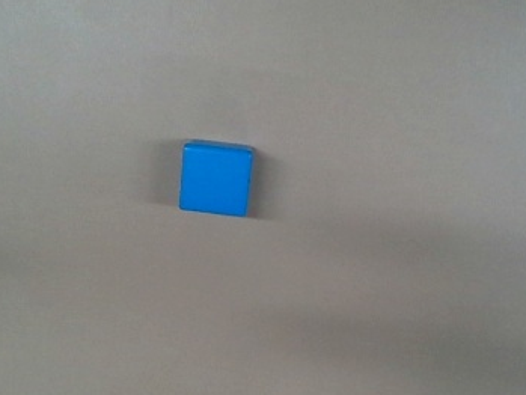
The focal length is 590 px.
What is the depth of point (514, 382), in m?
0.527
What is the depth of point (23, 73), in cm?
45.6
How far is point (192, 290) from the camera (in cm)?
50.2
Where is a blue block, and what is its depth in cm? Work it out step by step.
Pixel: (217, 169)
Edges: (212, 211), (219, 144)
Apparent span = sqrt((219 - 212)**2 + (211 - 144)**2) = 67 px
Physical span ~ 5.0 cm
Depth = focal length * physical span / apparent span = 590 * 5.0 / 67 = 44.0 cm
